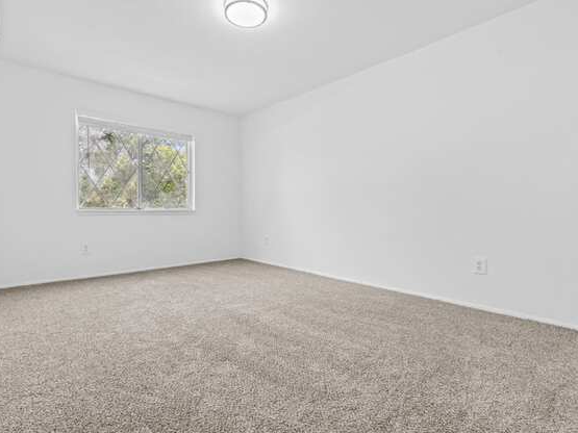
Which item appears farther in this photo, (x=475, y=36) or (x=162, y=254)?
(x=162, y=254)

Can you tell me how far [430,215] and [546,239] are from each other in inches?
31.1

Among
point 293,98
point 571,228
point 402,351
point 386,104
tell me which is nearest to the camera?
point 402,351

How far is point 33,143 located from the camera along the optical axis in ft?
10.2

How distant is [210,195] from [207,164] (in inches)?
16.8

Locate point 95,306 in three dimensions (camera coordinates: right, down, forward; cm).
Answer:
(-150, 69, 245)

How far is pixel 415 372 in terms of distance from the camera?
1.52 m

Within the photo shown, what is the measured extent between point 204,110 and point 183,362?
3.69 metres

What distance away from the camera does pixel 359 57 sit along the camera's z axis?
3011 millimetres

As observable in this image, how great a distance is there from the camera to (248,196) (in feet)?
15.6

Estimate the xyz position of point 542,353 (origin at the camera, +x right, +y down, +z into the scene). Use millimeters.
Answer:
(1329, 721, 1760)

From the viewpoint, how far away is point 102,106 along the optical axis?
3.54m

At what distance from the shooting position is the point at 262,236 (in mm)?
4544

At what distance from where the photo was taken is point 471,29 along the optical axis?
2.54 meters

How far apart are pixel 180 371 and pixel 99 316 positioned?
1.10 metres

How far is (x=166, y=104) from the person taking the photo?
13.3 ft

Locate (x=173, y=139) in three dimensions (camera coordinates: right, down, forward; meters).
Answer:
(-1.53, -1.01, 4.23)

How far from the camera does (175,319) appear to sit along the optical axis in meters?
2.21

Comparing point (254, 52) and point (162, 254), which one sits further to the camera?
point (162, 254)

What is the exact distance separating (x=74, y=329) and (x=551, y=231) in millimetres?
3135

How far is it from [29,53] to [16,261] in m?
1.93

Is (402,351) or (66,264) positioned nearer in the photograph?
(402,351)

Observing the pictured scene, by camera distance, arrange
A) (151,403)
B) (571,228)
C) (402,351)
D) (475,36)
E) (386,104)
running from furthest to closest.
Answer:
(386,104), (475,36), (571,228), (402,351), (151,403)
